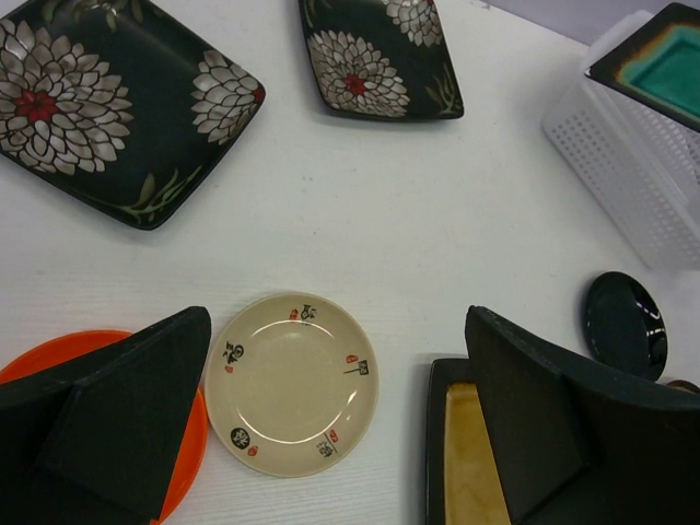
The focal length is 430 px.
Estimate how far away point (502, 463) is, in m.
0.115
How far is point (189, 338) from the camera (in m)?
0.133
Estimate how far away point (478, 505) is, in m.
0.411
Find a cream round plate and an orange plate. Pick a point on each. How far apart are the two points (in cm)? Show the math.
Cream round plate: pixel (292, 385), depth ≈ 36.7 cm
Orange plate: pixel (69, 347), depth ≈ 30.2 cm
Offset across the image ≈ 15.7 cm
Depth offset = 36.7 - 30.2 = 6.5 cm
Straight-line distance = sqrt(offset across the image^2 + depth offset^2) = sqrt(15.7^2 + 6.5^2) = 17.0 cm
